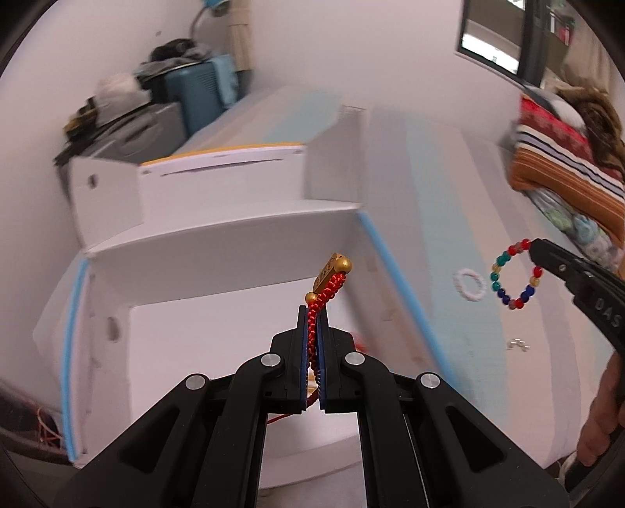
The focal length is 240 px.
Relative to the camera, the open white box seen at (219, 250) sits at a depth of 25.5 cm.
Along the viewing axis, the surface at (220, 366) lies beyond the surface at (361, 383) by 18.4 cm.
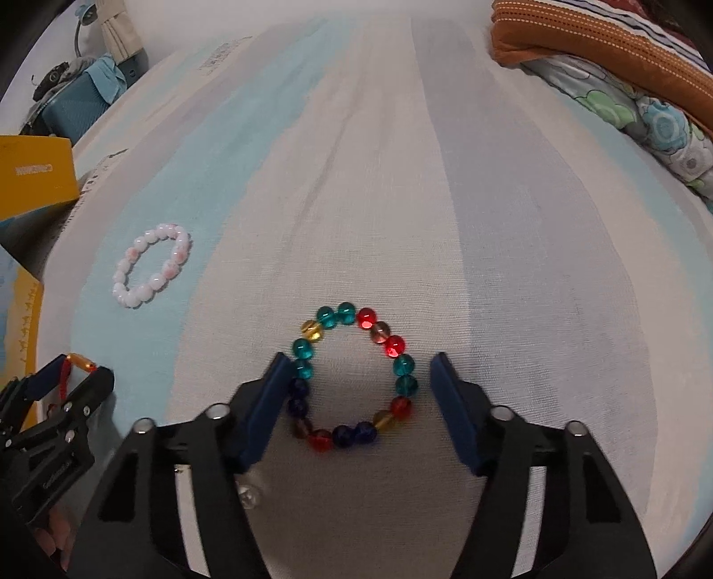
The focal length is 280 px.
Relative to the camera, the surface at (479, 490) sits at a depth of 9.0 cm.
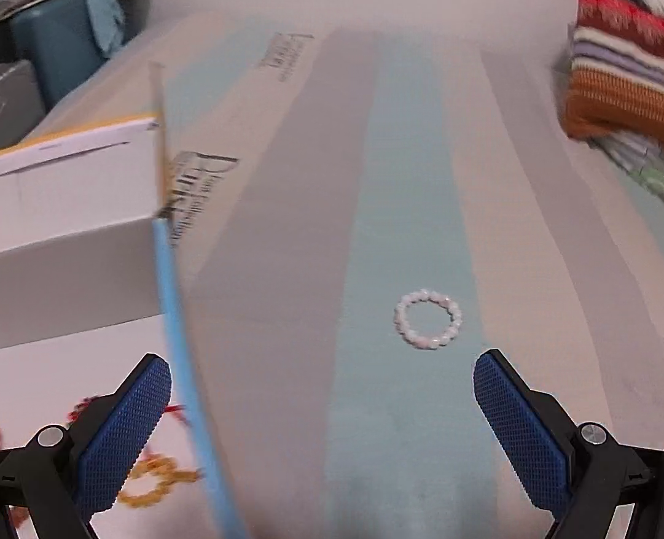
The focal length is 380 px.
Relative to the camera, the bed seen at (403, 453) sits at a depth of 27.6 cm.
